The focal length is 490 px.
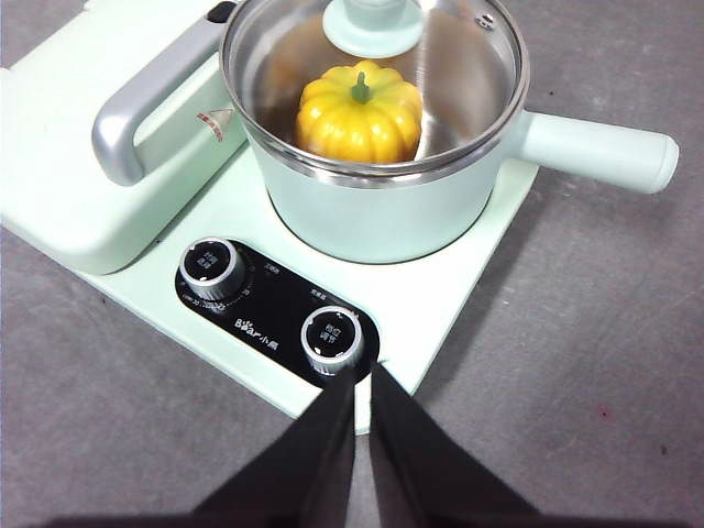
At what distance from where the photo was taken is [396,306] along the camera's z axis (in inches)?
11.44

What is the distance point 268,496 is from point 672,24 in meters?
0.572

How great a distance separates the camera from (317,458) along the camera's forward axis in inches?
3.12

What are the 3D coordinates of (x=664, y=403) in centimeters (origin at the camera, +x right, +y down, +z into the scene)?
(19.1, 8.9, 31.3)

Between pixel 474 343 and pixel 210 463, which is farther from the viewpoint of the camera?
pixel 474 343

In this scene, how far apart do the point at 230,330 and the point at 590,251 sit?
0.854 ft

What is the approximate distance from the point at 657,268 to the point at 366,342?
227 mm

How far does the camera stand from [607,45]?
46.4cm

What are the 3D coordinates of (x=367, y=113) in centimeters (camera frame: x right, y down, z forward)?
(0.4, -8.6, 28.8)

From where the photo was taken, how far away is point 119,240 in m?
0.291

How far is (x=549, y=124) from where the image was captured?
26.6 centimetres

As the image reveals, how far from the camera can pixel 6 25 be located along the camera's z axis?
514mm

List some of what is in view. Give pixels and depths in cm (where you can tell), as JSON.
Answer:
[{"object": "pumpkin", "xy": [360, 116], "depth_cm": 28.7}, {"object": "steamer", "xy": [374, 215], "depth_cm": 25.2}, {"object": "glass lid", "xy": [468, 66]}]

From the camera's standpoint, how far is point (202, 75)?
0.315 meters

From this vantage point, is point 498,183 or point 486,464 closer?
point 486,464

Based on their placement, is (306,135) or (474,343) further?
(474,343)

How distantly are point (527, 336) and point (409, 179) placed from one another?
0.167 m

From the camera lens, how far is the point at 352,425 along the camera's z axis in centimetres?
10.4
